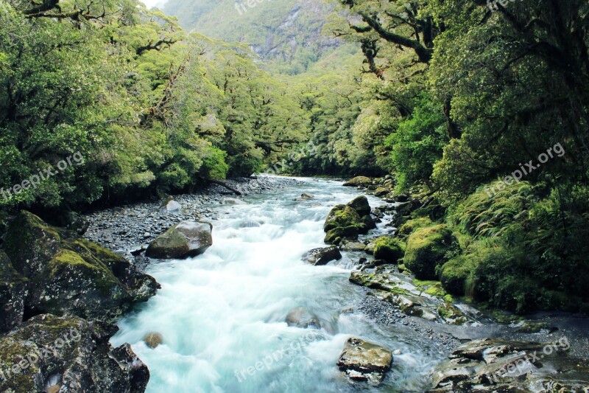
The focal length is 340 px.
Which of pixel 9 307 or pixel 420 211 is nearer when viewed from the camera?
pixel 9 307

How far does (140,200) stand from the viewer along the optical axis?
23.3 m

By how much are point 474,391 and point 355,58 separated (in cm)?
2466

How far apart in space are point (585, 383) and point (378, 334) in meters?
4.10

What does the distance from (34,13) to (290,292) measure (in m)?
13.2

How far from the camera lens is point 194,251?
14414 millimetres

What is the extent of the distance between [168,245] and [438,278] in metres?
10.4

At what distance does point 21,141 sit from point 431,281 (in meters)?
13.3

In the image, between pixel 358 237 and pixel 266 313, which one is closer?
pixel 266 313

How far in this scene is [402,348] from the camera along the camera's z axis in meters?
7.86

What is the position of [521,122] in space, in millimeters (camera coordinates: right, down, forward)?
(5644, -1829, 8336)

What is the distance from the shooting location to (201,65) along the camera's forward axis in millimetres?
30031

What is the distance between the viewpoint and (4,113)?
969cm

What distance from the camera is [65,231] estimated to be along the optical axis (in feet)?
35.2

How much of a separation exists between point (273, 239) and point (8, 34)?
41.6 ft

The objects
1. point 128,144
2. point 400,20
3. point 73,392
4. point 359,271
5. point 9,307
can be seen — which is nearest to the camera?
point 73,392

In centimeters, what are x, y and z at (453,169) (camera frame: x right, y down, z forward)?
(451, -75, 950)

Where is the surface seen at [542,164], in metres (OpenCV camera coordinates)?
(6.18, -0.79, 8.34)

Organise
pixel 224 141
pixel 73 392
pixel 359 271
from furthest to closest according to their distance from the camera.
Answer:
pixel 224 141
pixel 359 271
pixel 73 392

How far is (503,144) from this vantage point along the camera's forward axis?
868 cm

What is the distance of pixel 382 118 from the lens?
19766 mm

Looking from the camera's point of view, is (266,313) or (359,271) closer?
(266,313)

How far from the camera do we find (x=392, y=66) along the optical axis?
19172 millimetres
